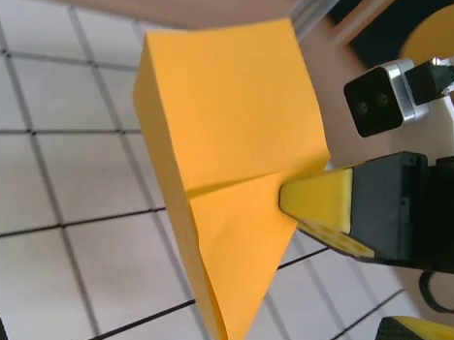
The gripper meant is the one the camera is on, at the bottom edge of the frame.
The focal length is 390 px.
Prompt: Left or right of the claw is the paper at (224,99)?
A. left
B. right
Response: B

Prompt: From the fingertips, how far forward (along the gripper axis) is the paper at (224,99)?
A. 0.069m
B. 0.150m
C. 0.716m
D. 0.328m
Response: B

